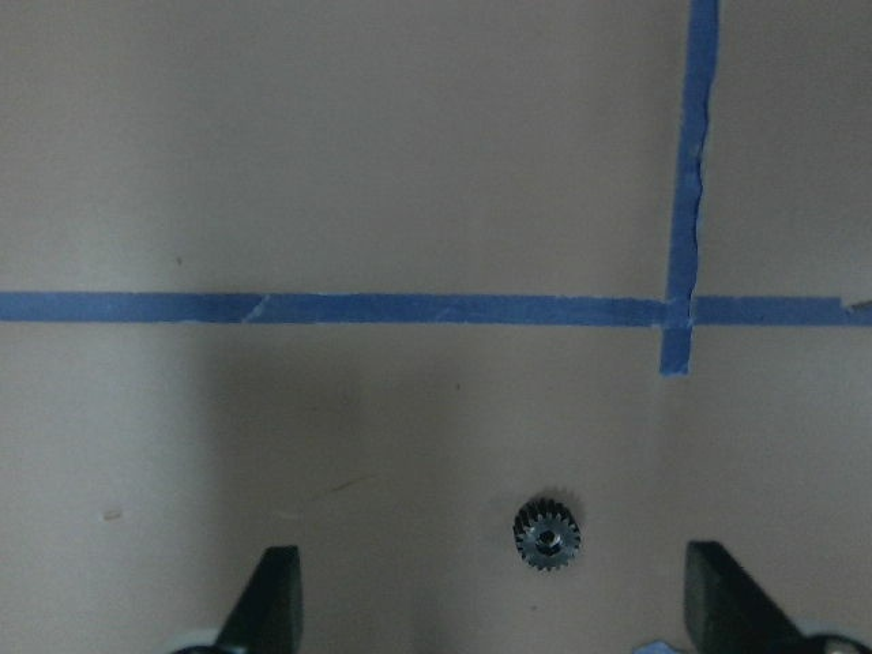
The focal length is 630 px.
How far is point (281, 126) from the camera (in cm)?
19.8
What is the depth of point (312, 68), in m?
0.195
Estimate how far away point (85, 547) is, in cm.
22.1
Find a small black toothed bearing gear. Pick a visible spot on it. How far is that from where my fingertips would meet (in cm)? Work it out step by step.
Where the fingertips would meet: at (488, 556), depth ~ 16.0 cm
Small black toothed bearing gear: at (547, 530), depth ~ 21.5 cm
Ahead = object depth - fingertip depth = 21.5 - 16.0 = 5.5 cm
Right of the fingertips ~ 2.4 cm
Down from the fingertips ~ 1.1 cm
Total distance = sqrt(ahead**2 + right**2 + down**2) = sqrt(5.5**2 + 2.4**2 + 1.1**2) = 6.1 cm
